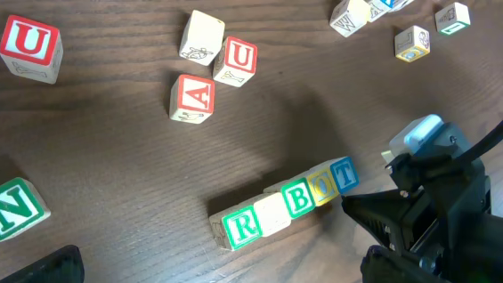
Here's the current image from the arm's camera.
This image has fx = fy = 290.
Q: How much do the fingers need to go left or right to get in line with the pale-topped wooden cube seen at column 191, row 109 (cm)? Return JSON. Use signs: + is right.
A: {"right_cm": -2.2}
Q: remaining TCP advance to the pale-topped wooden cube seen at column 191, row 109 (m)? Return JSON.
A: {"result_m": 0.154}
